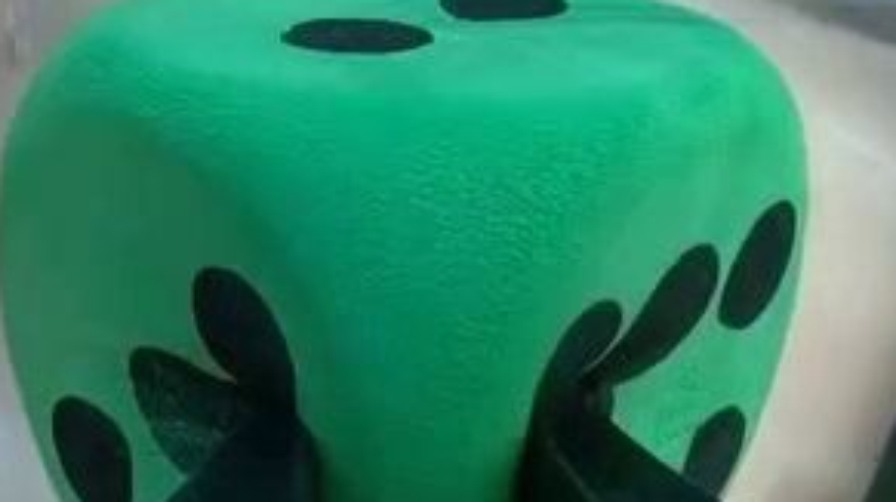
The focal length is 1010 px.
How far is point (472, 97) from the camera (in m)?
0.089
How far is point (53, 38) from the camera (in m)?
0.182
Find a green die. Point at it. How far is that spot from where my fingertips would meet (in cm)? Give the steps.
Where the fingertips would meet: at (429, 441), depth: about 10.9 cm
Green die: at (401, 189), depth: about 8.4 cm
Forward = object depth - fingertip depth = 8.4 - 10.9 = -2.5 cm
Right of the fingertips: about -0.5 cm
Down from the fingertips: about -2.5 cm
Total distance = sqrt(forward^2 + right^2 + down^2) = sqrt((-2.5)^2 + (-0.5)^2 + (-2.5)^2) = 3.6 cm
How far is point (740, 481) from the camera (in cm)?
25.1
